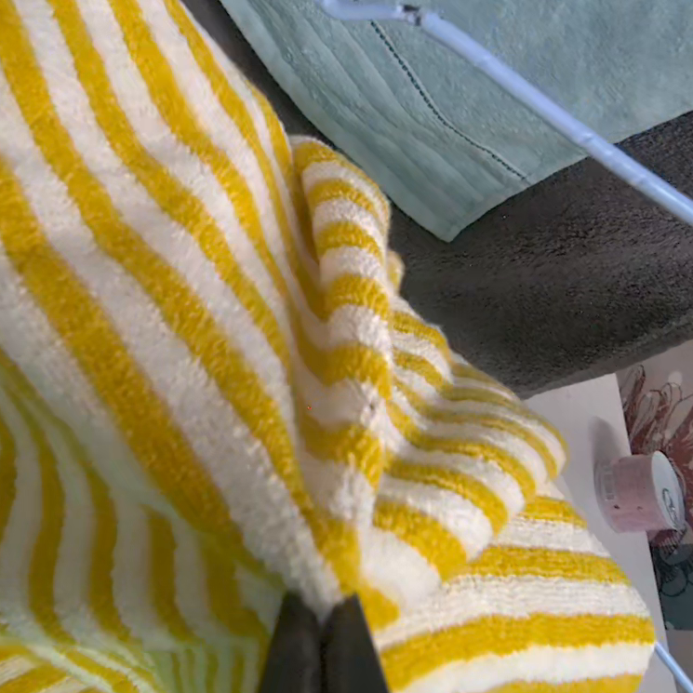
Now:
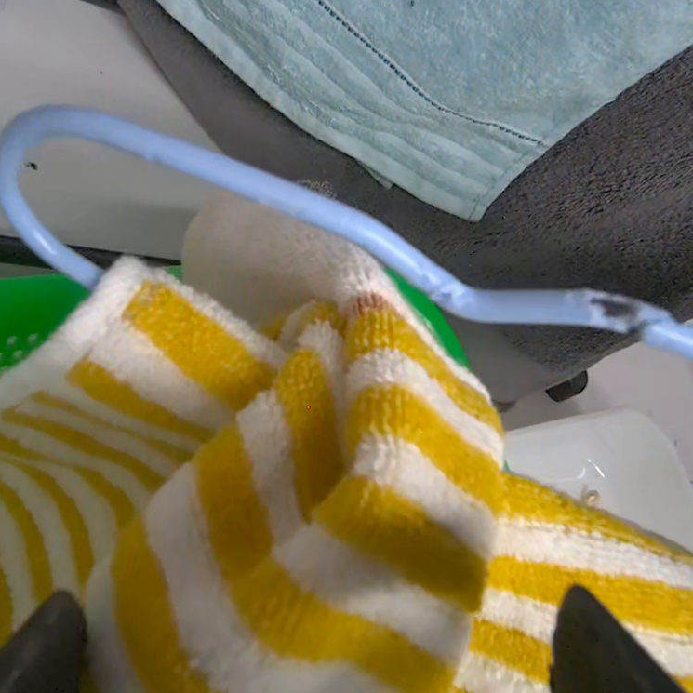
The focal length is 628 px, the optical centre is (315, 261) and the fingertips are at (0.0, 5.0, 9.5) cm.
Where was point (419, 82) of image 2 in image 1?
[431, 94]
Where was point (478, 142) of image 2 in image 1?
[468, 166]
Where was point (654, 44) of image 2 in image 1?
[648, 106]
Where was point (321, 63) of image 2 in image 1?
[341, 56]
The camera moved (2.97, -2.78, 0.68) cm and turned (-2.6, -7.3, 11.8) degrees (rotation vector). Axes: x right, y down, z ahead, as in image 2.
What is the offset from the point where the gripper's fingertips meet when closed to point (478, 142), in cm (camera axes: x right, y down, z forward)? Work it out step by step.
Match in image 1: (468, 166)
Lens distortion: small
Without the rotation = (468, 166) rotated by (2.6, 7.3, -11.8) degrees = (530, 93)
Disparity in x = 530 − 478 = 52 px
Pixels from centre = 530 − 315 = 215 px
Depth = (focal length × move right − pixels from centre × move ahead) / disparity = (628 × 2.97 − 215 × 0.68) / 52 = (1865.16 − 146.2) / 52 = 1718.96 / 52 = 33.1 cm
Right of the camera ≈ 8.6 cm
Down from the camera ≈ -5.8 cm
Offset = (right, down, depth) − fingertips = (8.6, -5.8, 33.1) − (0.0, 5.0, 9.5) = (8.6, -10.8, 23.6) cm
If I closed now, would that point be between the fingertips? no
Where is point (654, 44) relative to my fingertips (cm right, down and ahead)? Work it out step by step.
Match in image 1: (648, 106)
Lens distortion: small
Without the rotation = (648, 106) rotated by (2.6, 7.3, -11.8) degrees = (717, -18)
Disparity in x = 717 − 654 = 63 px
Pixels from centre = 717 − 315 = 402 px
Depth = (focal length × move right − pixels from centre × move ahead) / disparity = (628 × 2.97 − 402 × 0.68) / 63 = (1865.16 − 273.36) / 63 = 1591.8 / 63 = 25.3 cm
Right of the camera ≈ 13.6 cm
Down from the camera ≈ -8.2 cm
Offset = (right, down, depth) − fingertips = (13.6, -8.2, 25.3) − (0.0, 5.0, 9.5) = (13.6, -13.2, 15.8) cm
If I closed now, would that point be between the fingertips? no
